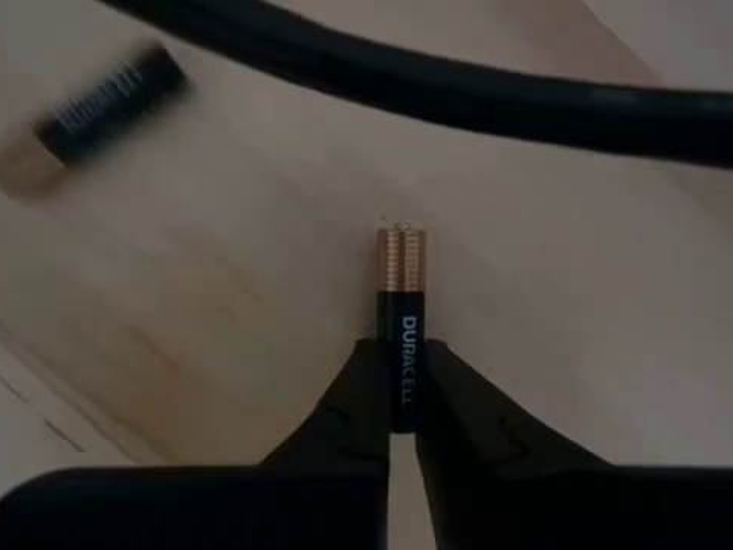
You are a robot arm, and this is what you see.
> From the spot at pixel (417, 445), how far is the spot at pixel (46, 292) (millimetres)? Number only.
84
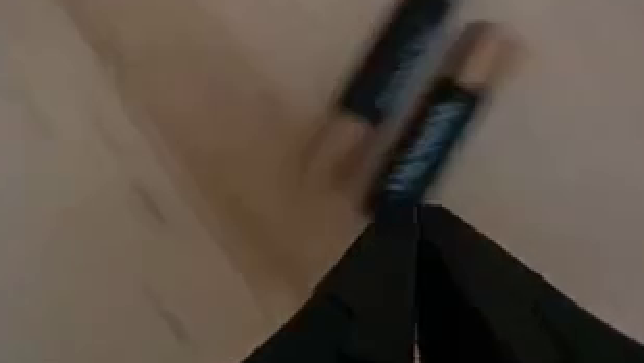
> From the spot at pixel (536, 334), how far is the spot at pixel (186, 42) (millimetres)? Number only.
90
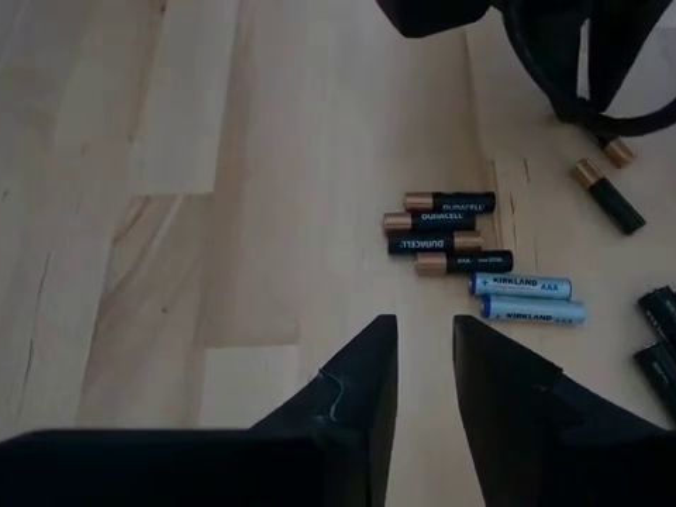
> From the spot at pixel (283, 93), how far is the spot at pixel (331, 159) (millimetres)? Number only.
53
